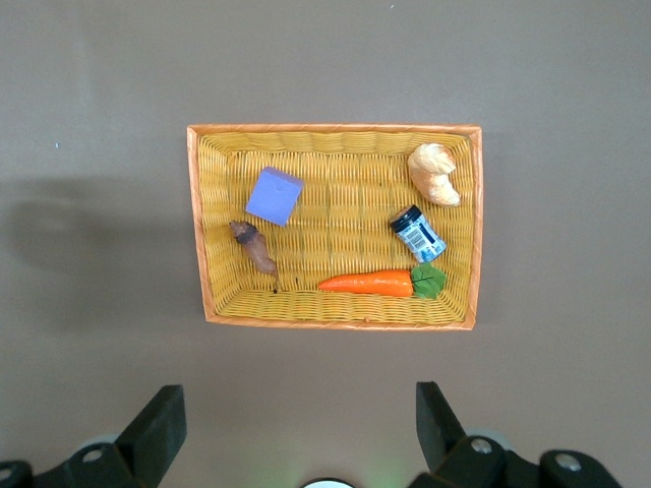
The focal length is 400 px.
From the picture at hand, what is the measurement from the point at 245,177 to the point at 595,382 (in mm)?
642

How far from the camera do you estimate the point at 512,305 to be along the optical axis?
611 millimetres

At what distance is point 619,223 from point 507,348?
0.822 feet

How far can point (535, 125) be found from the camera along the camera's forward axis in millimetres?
562

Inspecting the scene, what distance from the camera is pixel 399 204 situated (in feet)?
1.940

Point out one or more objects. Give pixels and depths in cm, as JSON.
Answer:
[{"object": "yellow basket", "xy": [202, 220], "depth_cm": 54.7}]

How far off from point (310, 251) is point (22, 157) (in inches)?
18.96

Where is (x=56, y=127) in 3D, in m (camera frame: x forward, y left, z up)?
(0.607, 0.423, 0.184)

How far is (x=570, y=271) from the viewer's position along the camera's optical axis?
596 mm

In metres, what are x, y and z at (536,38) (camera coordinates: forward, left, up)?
(0.541, -0.290, 0.288)

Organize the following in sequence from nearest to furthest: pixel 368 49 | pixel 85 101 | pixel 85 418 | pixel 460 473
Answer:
pixel 460 473 < pixel 368 49 < pixel 85 101 < pixel 85 418

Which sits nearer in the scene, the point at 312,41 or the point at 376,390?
the point at 312,41

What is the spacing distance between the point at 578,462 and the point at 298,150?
0.528 meters

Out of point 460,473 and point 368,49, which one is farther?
point 368,49

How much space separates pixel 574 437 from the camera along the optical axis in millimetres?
644

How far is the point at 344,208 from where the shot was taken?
0.597m

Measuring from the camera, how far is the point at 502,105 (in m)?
0.560

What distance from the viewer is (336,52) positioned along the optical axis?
1.842 ft
